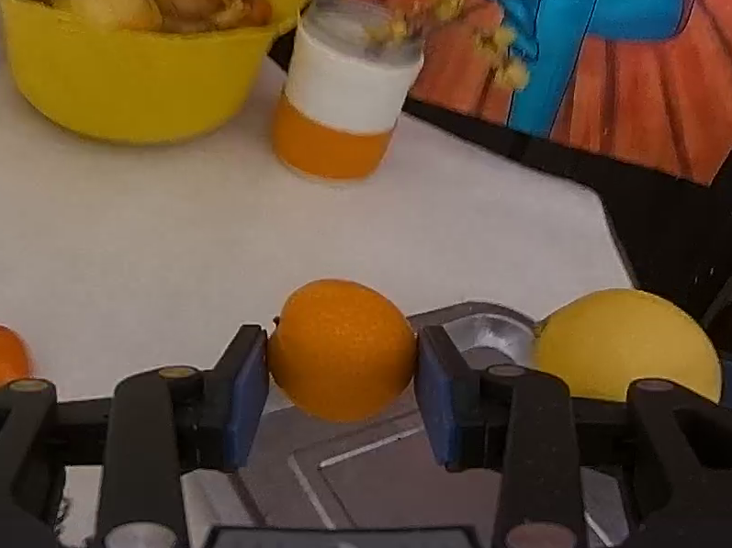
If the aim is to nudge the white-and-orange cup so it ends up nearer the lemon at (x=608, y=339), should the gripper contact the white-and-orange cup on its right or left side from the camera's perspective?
left
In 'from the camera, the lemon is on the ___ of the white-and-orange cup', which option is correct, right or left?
right
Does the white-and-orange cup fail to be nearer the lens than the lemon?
yes
